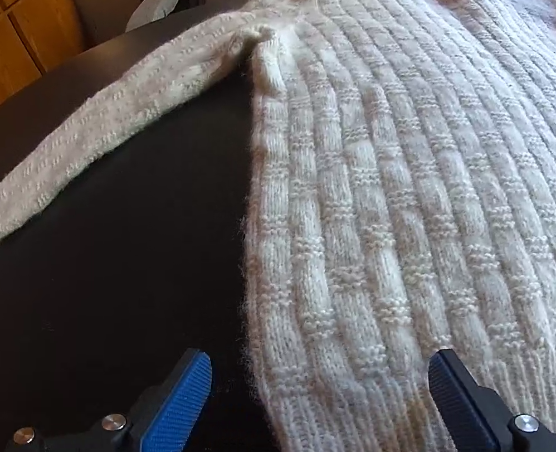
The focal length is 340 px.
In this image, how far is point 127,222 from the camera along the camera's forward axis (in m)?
0.203

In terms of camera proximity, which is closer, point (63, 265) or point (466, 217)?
point (466, 217)

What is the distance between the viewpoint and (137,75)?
28.7 centimetres

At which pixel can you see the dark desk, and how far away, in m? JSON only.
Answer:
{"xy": [92, 270], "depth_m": 0.189}

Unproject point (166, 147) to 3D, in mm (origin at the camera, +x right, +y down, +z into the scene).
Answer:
(-82, -57, 235)

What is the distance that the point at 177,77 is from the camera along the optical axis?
0.266m

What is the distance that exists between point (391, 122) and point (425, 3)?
0.718ft

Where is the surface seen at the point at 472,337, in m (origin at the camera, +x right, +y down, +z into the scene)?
(0.076, 0.044, 0.113)

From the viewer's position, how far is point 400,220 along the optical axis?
5.84 inches

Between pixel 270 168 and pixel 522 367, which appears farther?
pixel 270 168

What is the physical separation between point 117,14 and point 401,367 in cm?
140.6

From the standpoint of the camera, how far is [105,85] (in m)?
0.339

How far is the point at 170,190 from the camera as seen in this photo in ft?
0.687

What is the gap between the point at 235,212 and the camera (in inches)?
7.44

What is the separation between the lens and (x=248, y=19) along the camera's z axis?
30.2 centimetres

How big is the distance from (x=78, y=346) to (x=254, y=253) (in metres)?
0.119

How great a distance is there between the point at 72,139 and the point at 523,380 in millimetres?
359

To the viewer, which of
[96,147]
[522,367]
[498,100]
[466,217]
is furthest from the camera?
[96,147]
